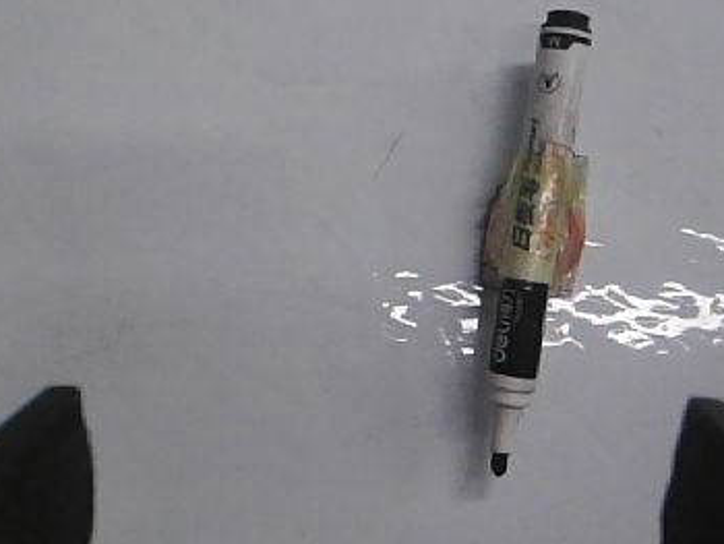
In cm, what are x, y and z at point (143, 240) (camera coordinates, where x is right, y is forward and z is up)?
(-6.7, 31.4, 1.0)

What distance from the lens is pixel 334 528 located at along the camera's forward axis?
1.040ft

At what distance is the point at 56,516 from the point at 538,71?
0.725ft

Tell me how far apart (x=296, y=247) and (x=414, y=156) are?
0.152 ft

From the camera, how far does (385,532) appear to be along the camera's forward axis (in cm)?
31.7

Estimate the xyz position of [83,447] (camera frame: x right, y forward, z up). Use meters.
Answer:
(-0.029, 0.111, -0.018)

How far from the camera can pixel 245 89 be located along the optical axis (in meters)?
0.314

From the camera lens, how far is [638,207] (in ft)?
1.044

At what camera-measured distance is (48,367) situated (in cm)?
31.4

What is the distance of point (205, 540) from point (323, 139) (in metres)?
0.126

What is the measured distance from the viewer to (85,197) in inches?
12.35

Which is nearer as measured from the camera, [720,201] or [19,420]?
[19,420]

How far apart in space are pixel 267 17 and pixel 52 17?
6.6cm

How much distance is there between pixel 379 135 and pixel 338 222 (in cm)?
3.0

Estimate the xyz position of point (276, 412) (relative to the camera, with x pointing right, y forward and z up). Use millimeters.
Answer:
(-26, 316, -42)

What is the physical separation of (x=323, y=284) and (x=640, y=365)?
101mm

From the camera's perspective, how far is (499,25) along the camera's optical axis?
1.038 ft

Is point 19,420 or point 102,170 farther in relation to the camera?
point 102,170

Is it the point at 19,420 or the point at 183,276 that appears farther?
the point at 183,276

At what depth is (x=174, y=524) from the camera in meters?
0.316

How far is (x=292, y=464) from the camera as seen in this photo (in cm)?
31.6
